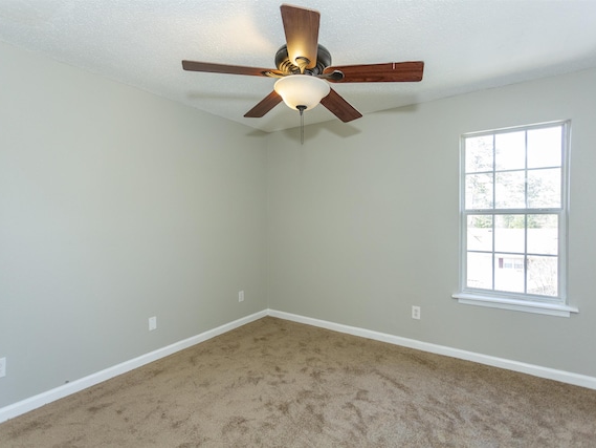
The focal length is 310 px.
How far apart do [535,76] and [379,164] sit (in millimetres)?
1427

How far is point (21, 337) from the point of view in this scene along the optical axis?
2.13 m

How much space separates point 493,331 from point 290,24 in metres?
2.84

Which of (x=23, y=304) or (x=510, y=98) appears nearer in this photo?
(x=23, y=304)

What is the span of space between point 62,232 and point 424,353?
323cm

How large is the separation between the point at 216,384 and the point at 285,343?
0.92 meters

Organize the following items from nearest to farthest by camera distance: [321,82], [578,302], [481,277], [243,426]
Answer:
1. [321,82]
2. [243,426]
3. [578,302]
4. [481,277]

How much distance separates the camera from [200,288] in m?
3.31

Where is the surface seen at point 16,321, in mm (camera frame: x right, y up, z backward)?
(-1870, -647, -2105)

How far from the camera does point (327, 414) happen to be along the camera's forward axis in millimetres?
2053

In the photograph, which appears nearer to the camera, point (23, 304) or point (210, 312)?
point (23, 304)

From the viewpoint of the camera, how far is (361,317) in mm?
3405

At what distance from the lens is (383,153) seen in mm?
3239

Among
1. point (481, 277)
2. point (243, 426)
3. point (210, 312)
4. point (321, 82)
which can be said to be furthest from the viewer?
point (210, 312)

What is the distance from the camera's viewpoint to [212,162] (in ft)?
11.2

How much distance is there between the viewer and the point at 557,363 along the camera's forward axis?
7.98ft

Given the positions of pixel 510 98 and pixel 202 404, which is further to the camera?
pixel 510 98

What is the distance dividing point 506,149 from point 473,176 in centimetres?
33

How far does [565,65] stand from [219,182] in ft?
10.5

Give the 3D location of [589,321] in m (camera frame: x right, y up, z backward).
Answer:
(2.22, -0.74, -2.33)

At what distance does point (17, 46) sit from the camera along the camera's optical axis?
6.85ft

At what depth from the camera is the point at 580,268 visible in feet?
7.69

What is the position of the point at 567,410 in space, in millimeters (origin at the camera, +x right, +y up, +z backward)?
(1801, -1247, -2048)
